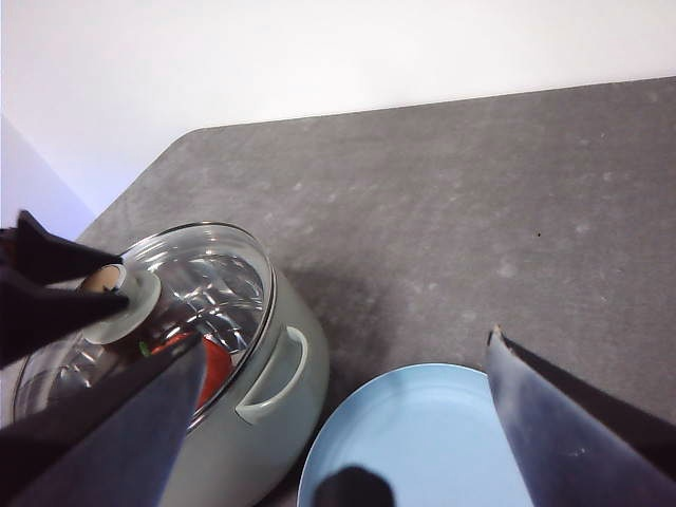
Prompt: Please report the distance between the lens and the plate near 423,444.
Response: 15.3 in

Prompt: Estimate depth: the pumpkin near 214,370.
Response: 16.1 in

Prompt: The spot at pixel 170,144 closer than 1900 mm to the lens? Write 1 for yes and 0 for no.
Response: 1

